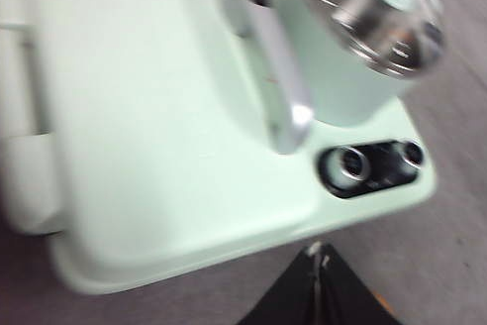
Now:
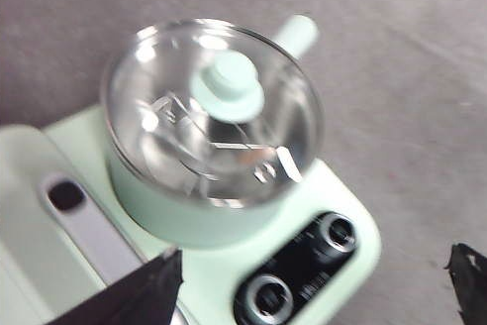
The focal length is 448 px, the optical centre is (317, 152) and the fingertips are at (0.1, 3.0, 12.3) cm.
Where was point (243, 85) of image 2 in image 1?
out of view
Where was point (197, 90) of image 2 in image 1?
out of view
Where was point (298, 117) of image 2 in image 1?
[415, 39]
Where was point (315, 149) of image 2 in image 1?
[427, 63]
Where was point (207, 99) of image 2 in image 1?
out of view
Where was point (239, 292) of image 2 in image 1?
[324, 155]
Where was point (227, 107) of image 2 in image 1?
out of view
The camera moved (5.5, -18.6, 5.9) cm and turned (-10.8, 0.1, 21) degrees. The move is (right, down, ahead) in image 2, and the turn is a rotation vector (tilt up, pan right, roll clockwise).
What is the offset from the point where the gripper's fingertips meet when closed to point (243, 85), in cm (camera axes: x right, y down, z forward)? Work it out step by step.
Same point in image 1: out of view, so can't triangulate
Estimated depth: about 29.6 cm
Right of the camera = (x - centre x) * depth / focal length = (243 - 317) * 29.6 / 448 = -4.9 cm
Down from the camera = (y - centre y) * depth / focal length = (85 - 152) * 29.6 / 448 = -4.4 cm
From the fingertips = (right, down, depth) - fingertips = (-4.9, -4.4, 29.6) - (0.1, 3.0, 12.3) = (-5.0, -7.4, 17.3) cm
Would the fingertips close on that exact spot? no
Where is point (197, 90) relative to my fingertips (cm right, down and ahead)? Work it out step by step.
Same point in image 1: out of view, so can't triangulate
Estimated depth: about 29.9 cm
Right of the camera = (x - centre x) * depth / focal length = (197 - 317) * 29.9 / 448 = -8.0 cm
Down from the camera = (y - centre y) * depth / focal length = (90 - 152) * 29.9 / 448 = -4.1 cm
From the fingertips = (right, down, depth) - fingertips = (-8.0, -4.1, 29.9) - (0.1, 3.0, 12.3) = (-8.1, -7.1, 17.6) cm
Would the fingertips close on that exact spot? no
